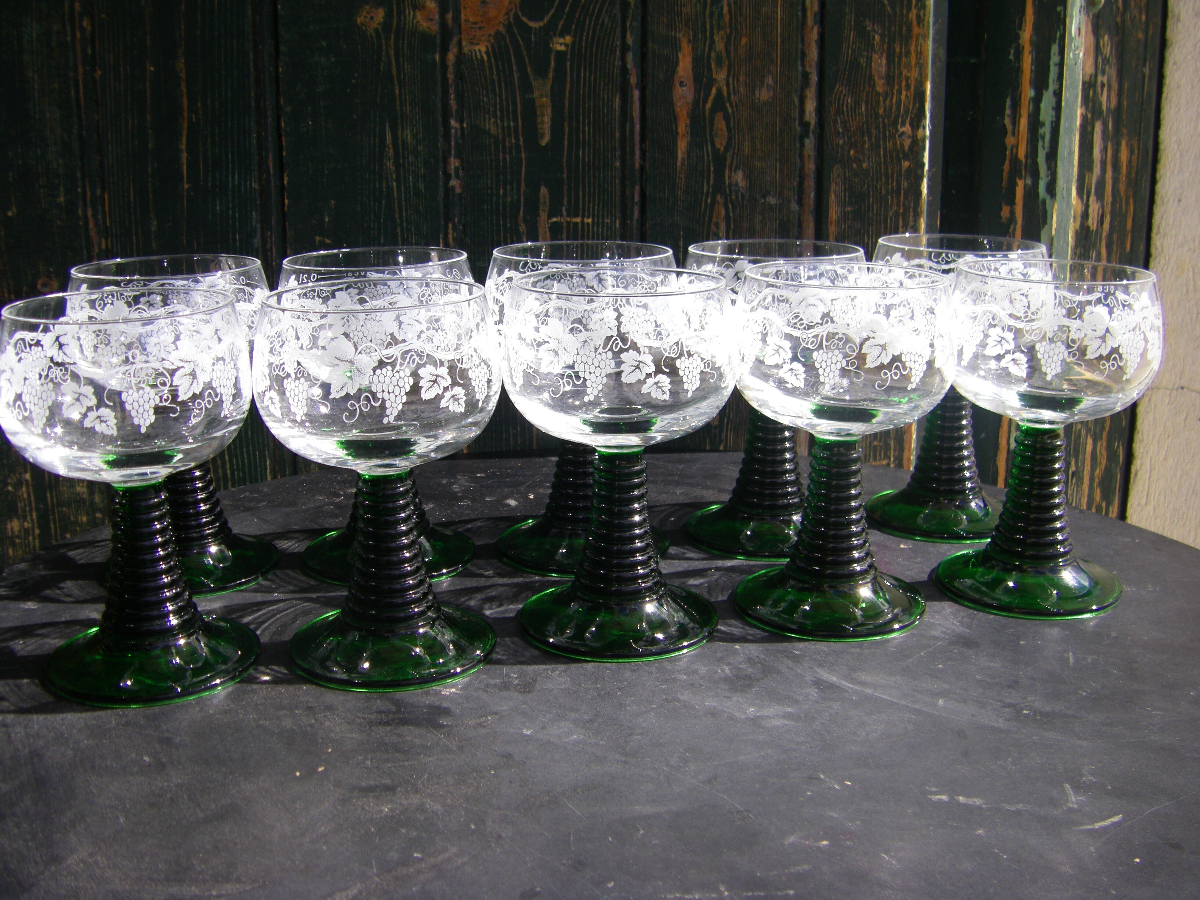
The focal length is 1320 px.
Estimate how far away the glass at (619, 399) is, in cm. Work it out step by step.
Opposite edges: (619, 267), (619, 659)
True size: about 14.7 cm
Apparent size = 659 - 267 = 392 px
Depth = focal length * true size / apparent size = 1320 * 14.7 / 392 = 49.5 cm
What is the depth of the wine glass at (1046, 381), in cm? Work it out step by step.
Opposite edges: (1064, 259), (1034, 617)
True size: about 14.5 cm
Apparent size = sqrt((1064 - 1034)^2 + (617 - 259)^2) = 359 px
Depth = focal length * true size / apparent size = 1320 * 14.5 / 359 = 53.3 cm
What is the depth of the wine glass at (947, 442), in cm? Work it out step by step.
Opposite edges: (960, 235), (951, 541)
True size: about 14.4 cm
Apparent size = sqrt((960 - 951)^2 + (541 - 235)^2) = 306 px
Depth = focal length * true size / apparent size = 1320 * 14.4 / 306 = 62.1 cm
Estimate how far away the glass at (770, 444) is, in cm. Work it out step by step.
Opposite edges: (774, 238), (774, 560)
True size: about 14.6 cm
Apparent size = 560 - 238 = 322 px
Depth = focal length * true size / apparent size = 1320 * 14.6 / 322 = 59.9 cm
